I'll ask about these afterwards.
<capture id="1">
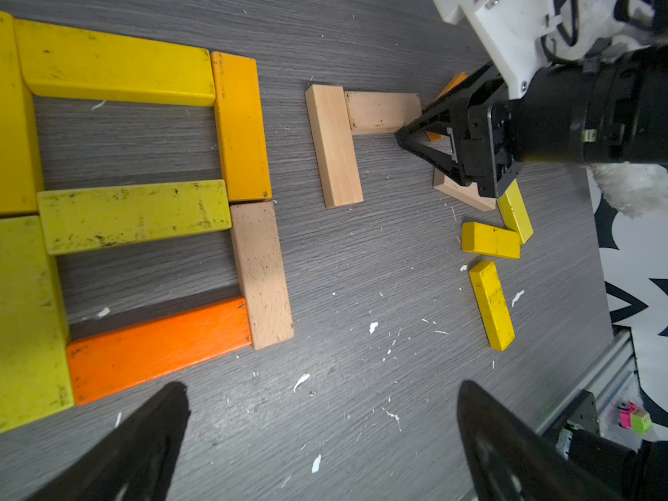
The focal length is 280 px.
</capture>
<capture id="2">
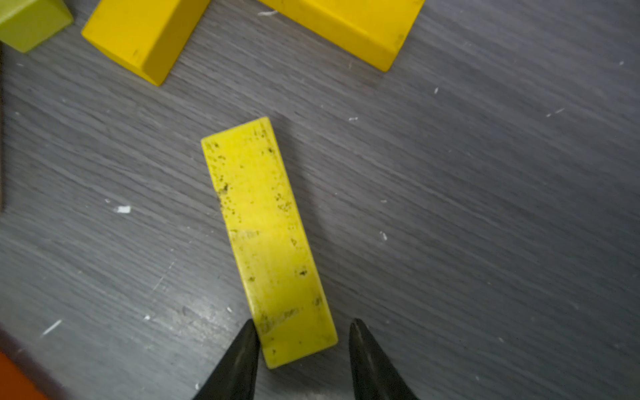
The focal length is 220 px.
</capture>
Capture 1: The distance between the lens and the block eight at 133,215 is 14.5cm.
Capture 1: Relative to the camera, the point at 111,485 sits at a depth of 6.2cm.
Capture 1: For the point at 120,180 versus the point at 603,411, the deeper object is the point at 603,411.
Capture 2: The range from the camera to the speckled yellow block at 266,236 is 8.7cm.
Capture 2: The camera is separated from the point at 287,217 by 8.8cm.
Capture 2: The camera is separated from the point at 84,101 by 10.5cm.
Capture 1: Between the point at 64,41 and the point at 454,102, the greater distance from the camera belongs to the point at 454,102.
